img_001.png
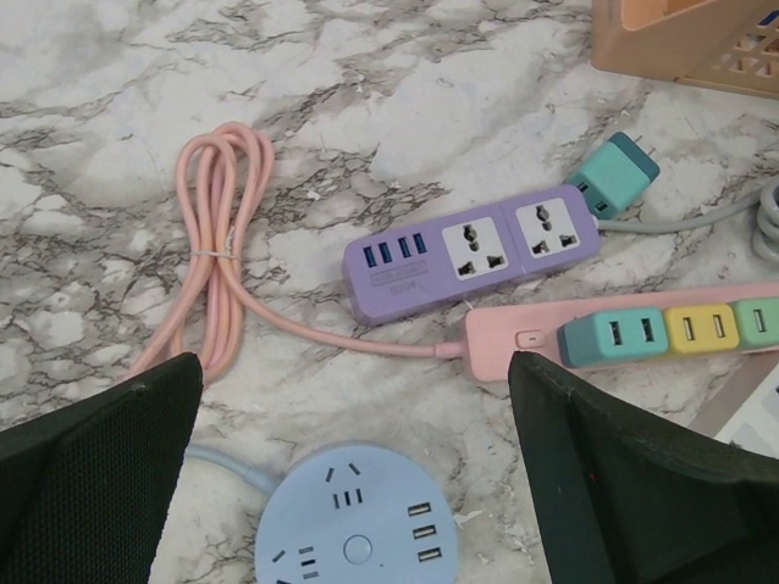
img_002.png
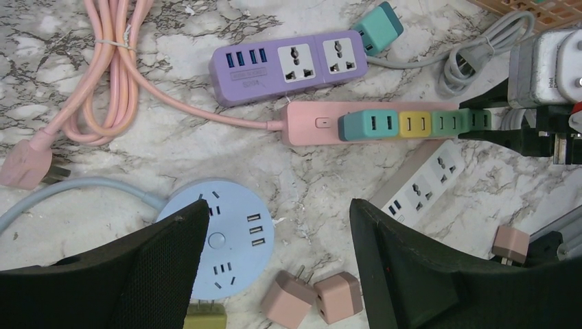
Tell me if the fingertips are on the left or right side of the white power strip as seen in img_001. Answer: left
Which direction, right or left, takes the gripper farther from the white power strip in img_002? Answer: left
